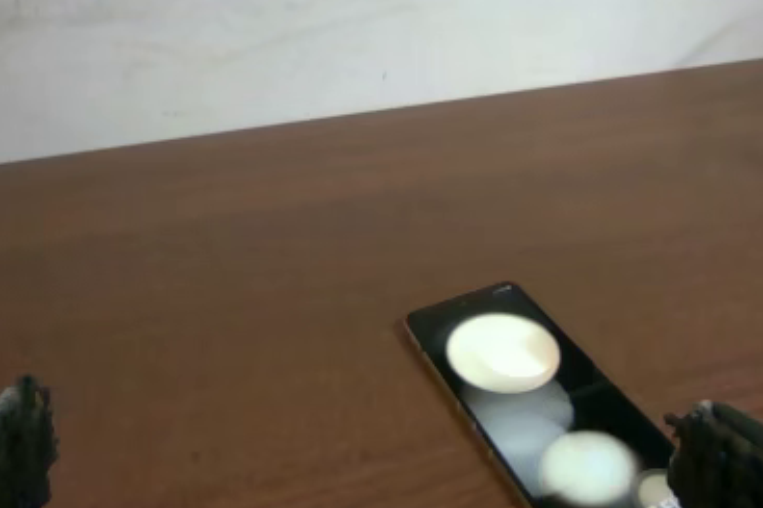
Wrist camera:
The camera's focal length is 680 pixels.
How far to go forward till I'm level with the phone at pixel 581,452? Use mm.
138
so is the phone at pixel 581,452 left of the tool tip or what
no
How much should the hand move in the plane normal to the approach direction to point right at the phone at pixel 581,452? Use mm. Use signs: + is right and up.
87, -151
